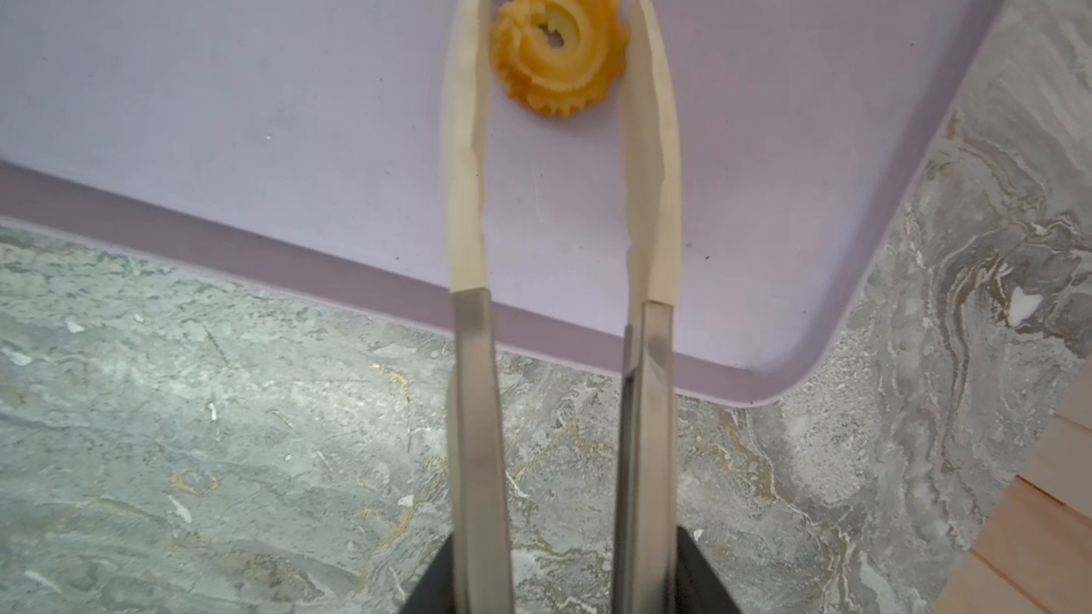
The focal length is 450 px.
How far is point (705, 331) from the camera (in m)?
0.186
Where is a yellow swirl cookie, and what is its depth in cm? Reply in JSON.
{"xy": [559, 36], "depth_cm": 13.4}
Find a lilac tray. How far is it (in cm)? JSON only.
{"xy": [201, 53], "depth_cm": 12.3}
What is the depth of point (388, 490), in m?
0.181
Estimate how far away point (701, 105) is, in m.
0.156
